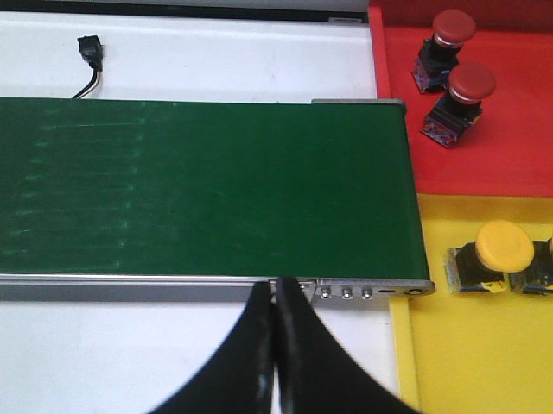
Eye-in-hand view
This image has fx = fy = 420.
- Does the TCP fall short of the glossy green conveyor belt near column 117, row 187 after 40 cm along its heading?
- No.
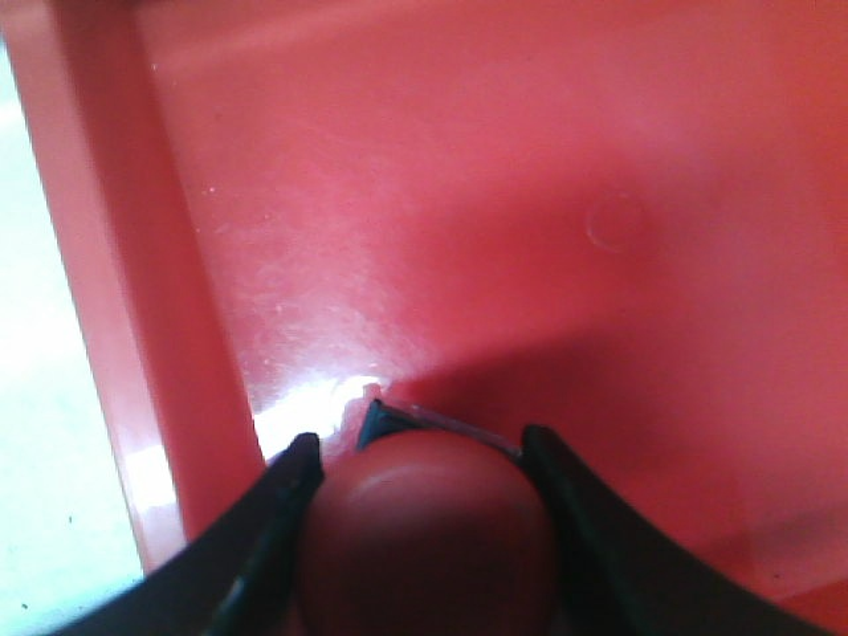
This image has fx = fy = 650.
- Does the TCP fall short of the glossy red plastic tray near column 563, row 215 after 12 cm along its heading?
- No.
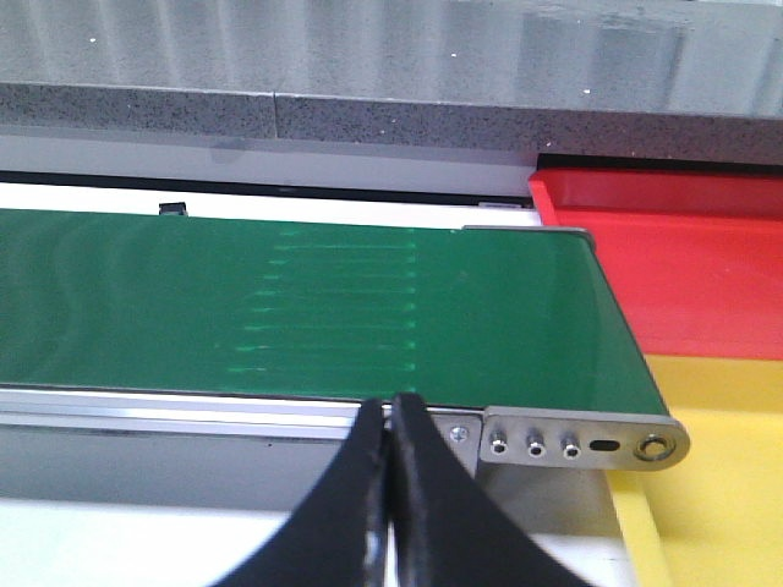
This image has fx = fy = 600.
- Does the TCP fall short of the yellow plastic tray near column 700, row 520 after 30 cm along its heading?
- No.
